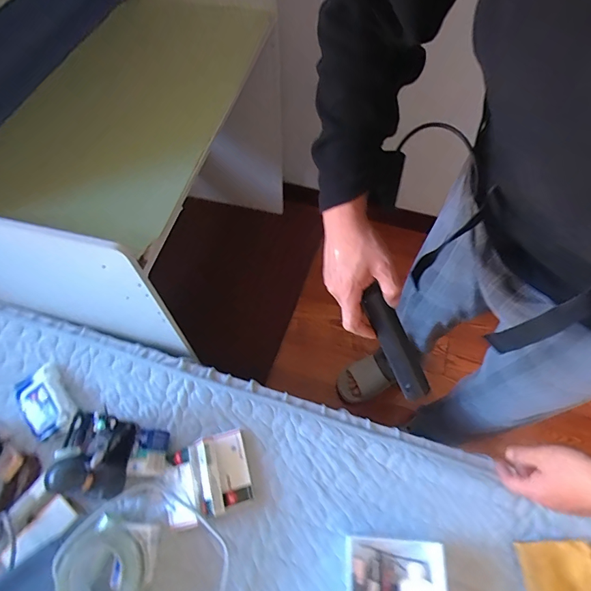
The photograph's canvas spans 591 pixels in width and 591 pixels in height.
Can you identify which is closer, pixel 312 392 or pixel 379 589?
pixel 379 589

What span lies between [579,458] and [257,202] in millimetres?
1195

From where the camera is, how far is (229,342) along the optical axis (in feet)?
5.10

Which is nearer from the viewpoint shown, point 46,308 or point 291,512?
point 291,512

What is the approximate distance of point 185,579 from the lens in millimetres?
637

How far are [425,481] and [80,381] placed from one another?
2.247ft

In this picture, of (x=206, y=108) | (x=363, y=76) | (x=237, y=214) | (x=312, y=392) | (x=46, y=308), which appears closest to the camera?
(x=363, y=76)

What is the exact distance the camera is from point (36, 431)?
724mm

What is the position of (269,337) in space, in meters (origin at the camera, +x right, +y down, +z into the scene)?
(-0.112, 0.184, 1.681)

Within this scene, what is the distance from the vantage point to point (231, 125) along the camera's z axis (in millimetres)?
1084

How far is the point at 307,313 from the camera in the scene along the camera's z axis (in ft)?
4.40

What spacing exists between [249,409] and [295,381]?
1.808ft

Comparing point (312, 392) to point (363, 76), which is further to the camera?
point (312, 392)

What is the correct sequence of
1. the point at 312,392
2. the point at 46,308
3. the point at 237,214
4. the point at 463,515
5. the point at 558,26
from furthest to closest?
the point at 237,214 > the point at 312,392 > the point at 46,308 > the point at 463,515 > the point at 558,26

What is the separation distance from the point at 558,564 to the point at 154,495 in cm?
67.0

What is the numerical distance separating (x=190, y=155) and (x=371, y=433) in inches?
38.00

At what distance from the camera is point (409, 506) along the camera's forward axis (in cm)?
66.2

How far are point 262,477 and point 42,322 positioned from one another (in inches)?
22.64

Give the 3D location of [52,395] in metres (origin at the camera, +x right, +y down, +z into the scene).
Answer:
(-0.455, 0.188, 0.718)

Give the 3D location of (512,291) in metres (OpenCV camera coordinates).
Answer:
(0.323, -0.006, 0.568)

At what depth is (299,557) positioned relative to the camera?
0.64 metres

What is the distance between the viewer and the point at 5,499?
2.183ft

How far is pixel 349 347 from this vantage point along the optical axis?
1315 millimetres
